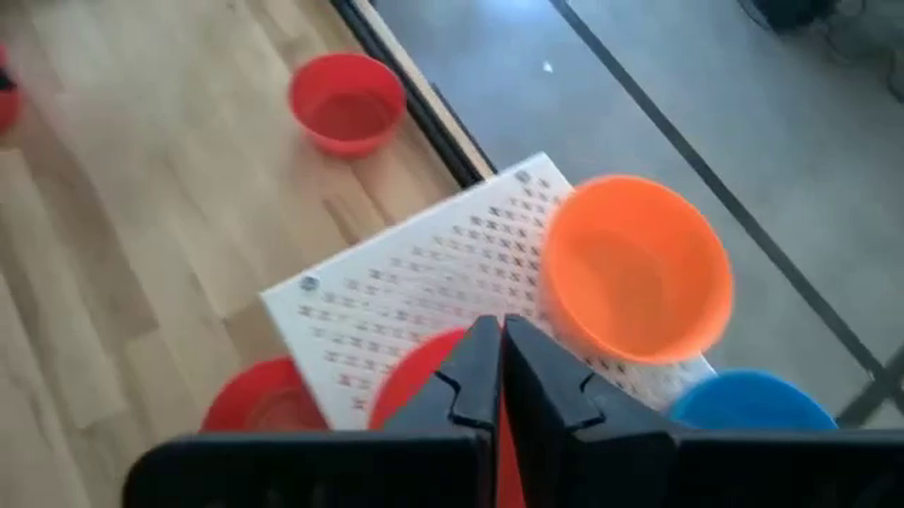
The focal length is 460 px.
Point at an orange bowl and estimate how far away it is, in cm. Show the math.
Position in the image: (636, 268)
Edges: (637, 178), (637, 360)
Apparent span = 360 − 178 = 182 px
True span ≈ 11.5 cm
Distance = focal length × true span ÷ apparent span = 460 × 11.5 ÷ 182 = 29.1 cm
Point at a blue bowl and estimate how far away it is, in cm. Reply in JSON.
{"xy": [742, 400], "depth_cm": 27.2}
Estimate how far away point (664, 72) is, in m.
1.973
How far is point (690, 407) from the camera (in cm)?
26.4
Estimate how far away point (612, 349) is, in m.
0.246
